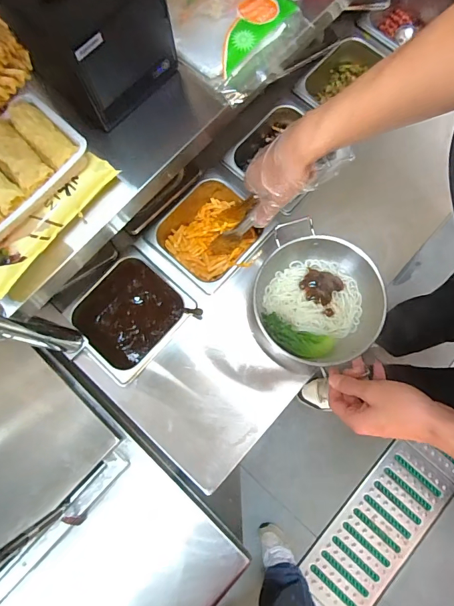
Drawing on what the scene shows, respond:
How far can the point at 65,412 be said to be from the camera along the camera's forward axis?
128.1cm

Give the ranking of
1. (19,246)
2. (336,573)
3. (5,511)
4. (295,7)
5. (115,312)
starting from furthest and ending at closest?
1. (336,573)
2. (5,511)
3. (115,312)
4. (295,7)
5. (19,246)

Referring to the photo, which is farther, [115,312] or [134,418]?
[115,312]

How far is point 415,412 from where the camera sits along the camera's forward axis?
1.327ft

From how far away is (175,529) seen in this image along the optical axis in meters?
0.573

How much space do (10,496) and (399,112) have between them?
1317 mm

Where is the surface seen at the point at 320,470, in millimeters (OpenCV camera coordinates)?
(286, 510, 1158)

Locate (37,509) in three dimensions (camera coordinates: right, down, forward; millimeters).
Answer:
(-553, 600, 1118)

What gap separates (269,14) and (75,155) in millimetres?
305

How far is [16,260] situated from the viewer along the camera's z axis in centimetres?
38.5

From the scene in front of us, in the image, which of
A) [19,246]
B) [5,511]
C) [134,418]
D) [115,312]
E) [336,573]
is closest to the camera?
[19,246]

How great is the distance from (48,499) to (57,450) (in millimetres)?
143

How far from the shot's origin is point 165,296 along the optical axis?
685 mm

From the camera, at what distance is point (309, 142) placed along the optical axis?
0.405 metres

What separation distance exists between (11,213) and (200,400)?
0.365 m

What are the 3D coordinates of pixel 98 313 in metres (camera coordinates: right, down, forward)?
(-0.225, 0.018, 0.670)

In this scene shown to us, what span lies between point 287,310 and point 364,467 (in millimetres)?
853

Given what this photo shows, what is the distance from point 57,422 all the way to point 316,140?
1.217m

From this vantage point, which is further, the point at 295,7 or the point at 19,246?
the point at 295,7

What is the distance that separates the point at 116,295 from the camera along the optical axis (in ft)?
2.241

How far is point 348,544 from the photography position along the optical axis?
4.014 ft

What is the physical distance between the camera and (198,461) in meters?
0.566
